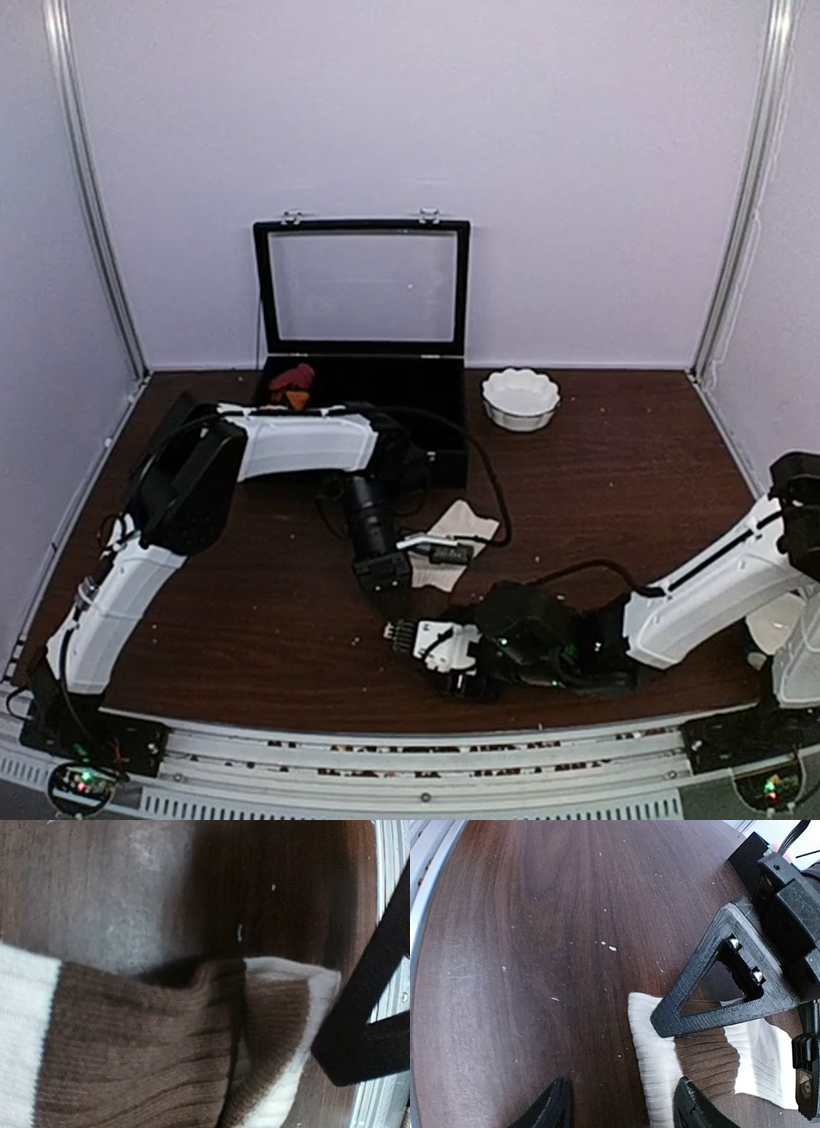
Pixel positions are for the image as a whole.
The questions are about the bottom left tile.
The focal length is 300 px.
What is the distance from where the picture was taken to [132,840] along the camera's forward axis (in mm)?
64

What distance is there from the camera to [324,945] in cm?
12.8

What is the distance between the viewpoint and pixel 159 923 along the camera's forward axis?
72mm

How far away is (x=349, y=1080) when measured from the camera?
70mm

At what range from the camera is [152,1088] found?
0.069 metres

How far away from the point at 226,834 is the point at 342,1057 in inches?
2.84

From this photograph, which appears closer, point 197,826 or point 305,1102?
point 197,826

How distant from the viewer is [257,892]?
0.094 metres

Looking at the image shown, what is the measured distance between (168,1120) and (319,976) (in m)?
0.058

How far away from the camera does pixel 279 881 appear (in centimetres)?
10.1

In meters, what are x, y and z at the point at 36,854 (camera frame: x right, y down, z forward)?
(-0.034, -0.024, 0.050)

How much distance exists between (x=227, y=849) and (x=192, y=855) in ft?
0.045

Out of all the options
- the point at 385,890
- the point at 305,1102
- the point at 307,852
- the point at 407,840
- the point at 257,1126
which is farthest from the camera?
the point at 407,840

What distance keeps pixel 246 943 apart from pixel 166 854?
38 millimetres

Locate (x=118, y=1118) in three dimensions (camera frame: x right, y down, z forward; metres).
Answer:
(-0.022, 0.034, 0.064)

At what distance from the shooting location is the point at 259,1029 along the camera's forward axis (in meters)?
0.083

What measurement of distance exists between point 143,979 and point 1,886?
0.127 feet

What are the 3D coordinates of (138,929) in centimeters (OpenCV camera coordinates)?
(-1.6, -1.0, 6.8)

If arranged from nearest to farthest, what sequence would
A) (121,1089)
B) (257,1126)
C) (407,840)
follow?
1. (121,1089)
2. (257,1126)
3. (407,840)

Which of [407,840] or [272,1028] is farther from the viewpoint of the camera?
[407,840]

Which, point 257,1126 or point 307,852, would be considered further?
point 307,852

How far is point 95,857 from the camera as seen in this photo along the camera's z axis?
0.059m
